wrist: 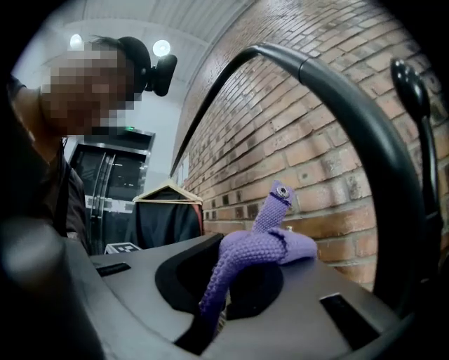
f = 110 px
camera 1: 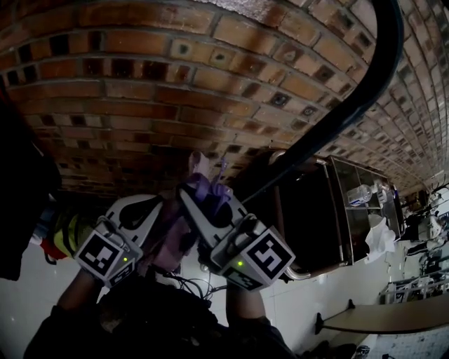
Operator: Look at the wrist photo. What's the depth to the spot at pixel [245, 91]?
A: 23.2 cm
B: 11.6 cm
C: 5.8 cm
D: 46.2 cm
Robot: D: 46.2 cm
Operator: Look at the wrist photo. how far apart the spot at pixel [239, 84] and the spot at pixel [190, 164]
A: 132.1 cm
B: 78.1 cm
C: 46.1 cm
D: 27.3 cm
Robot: B: 78.1 cm
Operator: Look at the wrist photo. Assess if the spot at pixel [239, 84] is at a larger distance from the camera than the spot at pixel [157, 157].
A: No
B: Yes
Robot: A: No
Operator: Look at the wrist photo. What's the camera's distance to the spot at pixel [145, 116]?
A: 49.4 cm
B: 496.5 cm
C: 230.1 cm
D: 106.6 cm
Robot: C: 230.1 cm
